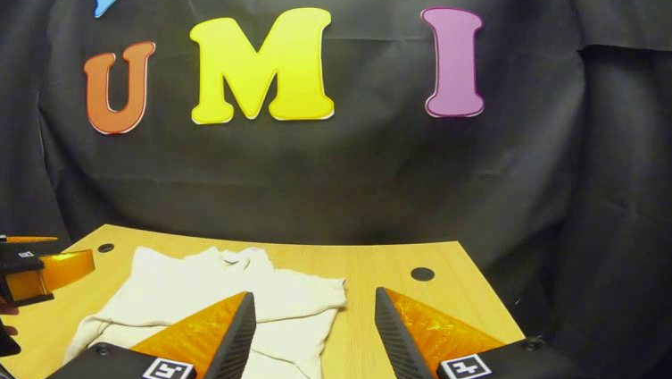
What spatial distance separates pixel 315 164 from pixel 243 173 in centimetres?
18.7

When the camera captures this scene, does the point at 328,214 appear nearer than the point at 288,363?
No

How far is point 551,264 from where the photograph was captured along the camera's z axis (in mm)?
666

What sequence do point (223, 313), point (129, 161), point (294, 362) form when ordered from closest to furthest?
point (223, 313) < point (294, 362) < point (129, 161)

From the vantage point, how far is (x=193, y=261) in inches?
24.71

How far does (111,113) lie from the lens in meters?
0.630

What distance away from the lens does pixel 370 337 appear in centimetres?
42.7

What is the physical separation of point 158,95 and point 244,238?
20.04 inches

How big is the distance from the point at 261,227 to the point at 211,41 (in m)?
0.570

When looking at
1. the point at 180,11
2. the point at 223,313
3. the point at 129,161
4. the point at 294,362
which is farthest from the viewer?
the point at 129,161

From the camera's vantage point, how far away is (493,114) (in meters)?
0.624

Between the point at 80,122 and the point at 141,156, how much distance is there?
1.035 ft

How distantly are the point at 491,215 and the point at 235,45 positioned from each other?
84.0 centimetres

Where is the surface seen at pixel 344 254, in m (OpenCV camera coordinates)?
(0.021, 0.183, 0.696)

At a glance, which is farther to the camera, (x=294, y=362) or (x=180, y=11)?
(x=180, y=11)

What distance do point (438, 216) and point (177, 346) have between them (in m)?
0.728

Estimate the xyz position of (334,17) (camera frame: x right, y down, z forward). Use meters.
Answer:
(0.003, -0.452, 0.556)

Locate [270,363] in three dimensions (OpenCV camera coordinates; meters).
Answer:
(-0.093, 0.305, 0.357)

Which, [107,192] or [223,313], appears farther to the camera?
[107,192]

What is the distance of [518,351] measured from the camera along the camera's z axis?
6.9 cm

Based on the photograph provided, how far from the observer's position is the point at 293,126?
0.649 metres

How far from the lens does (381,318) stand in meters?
0.135

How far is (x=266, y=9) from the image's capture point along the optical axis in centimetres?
54.8
